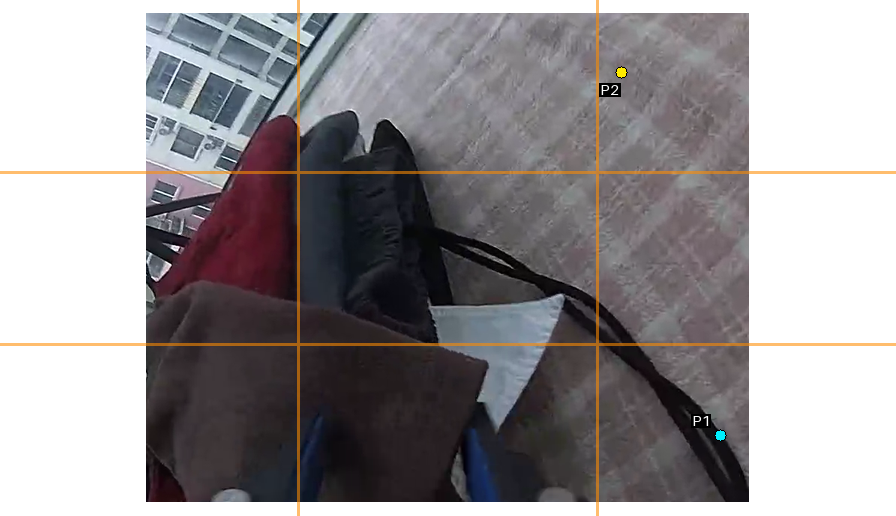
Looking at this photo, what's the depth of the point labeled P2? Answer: approx. 20.8 centimeters
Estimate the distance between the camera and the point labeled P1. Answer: approx. 12.5 centimeters
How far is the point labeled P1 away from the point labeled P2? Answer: approx. 17.1 centimeters
